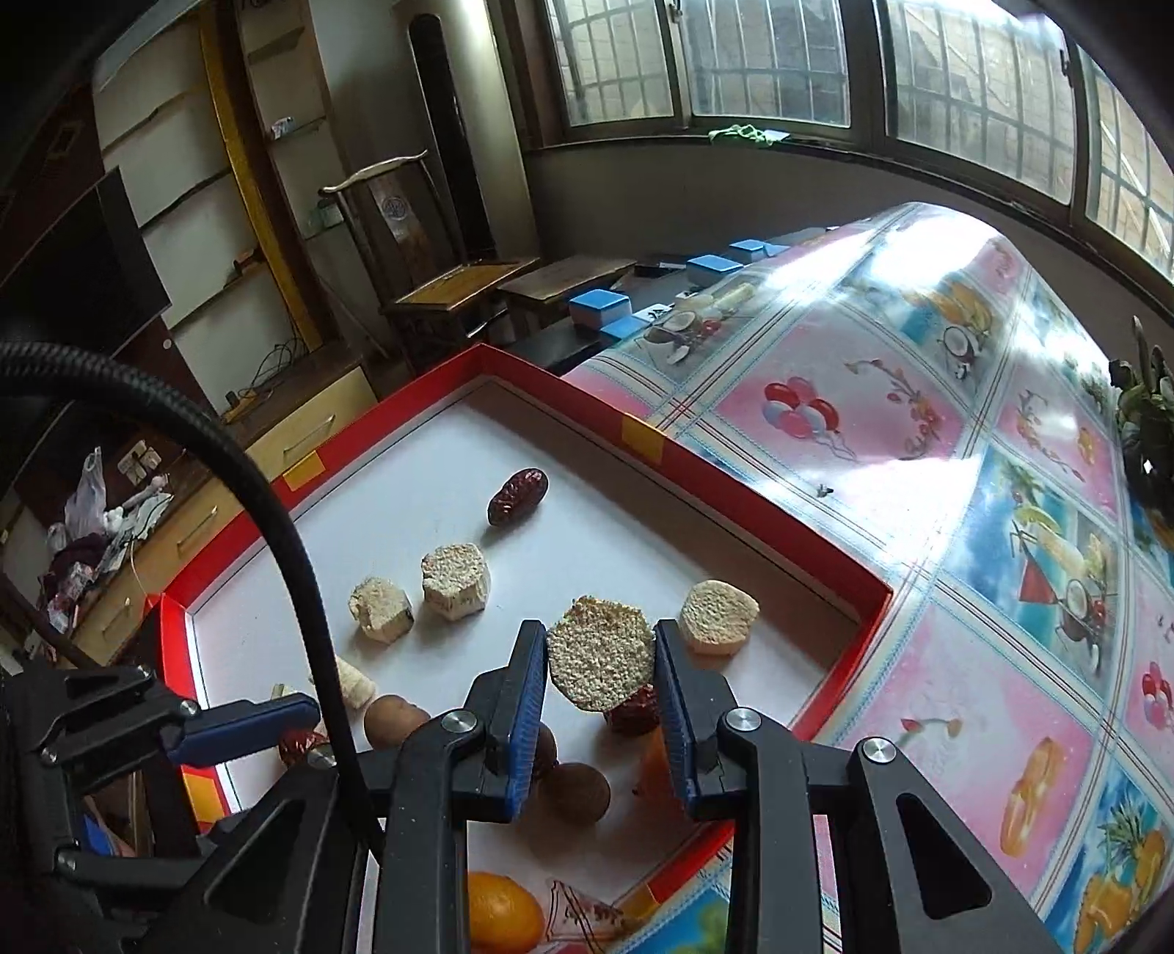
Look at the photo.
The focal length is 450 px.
Looking at this photo, what's the depth of the brown round fruit near x=548, y=753, in centimeters?
=> 12.6 cm
What would you say the width of the round crumbly cake near x=601, y=643 is, in centimeters?
=> 3.0 cm
How far off is the brown round fruit near x=548, y=753 from the round crumbly cake near x=601, y=643, in centimeters?
=> 4.4 cm
Which of the round crumbly cake near x=601, y=643 and the red date near x=519, y=494 is at the front, depth-wise?
=> the round crumbly cake
